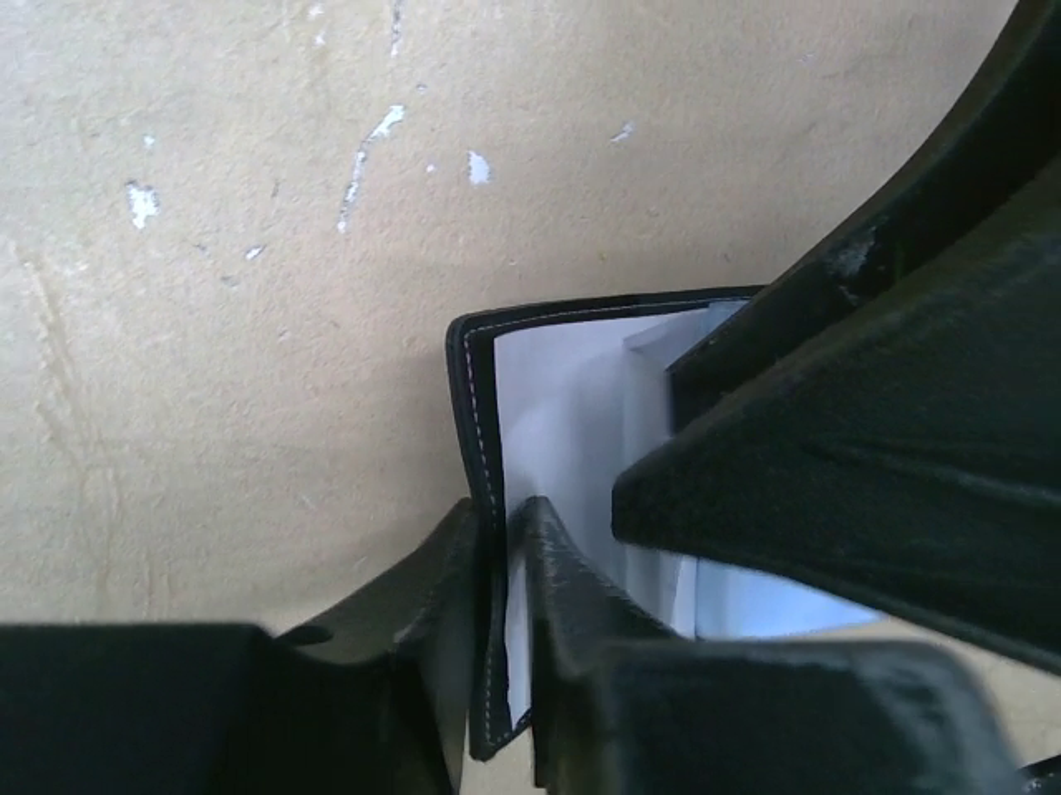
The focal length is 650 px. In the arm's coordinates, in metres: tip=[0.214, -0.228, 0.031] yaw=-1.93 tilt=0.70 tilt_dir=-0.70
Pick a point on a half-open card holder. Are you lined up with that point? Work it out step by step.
Half-open card holder: at (557, 385)
Spot straight below the gripper: (503, 511)
Offset right in the image ≈ 0.014 m
Offset up in the image ≈ 0.029 m
Image right, in the arm's axes = (cos(yaw), sin(yaw)) = (cos(-1.93), sin(-1.93)) = (-0.352, -0.936)
Image up, in the arm's axes = (-sin(yaw), cos(yaw)) = (0.936, -0.352)
Move = offset right × image right + offset up × image up = 0.014 × (-0.352, -0.936) + 0.029 × (0.936, -0.352) = (0.022, -0.023) m
Goal = tip + move = (0.214, -0.228) + (0.022, -0.023) = (0.236, -0.251) m
Length of the move = √(0.022² + (-0.023)²) = 0.032 m
Lined up (within 0.02 m)? 0.032 ≥ 0.02, so no
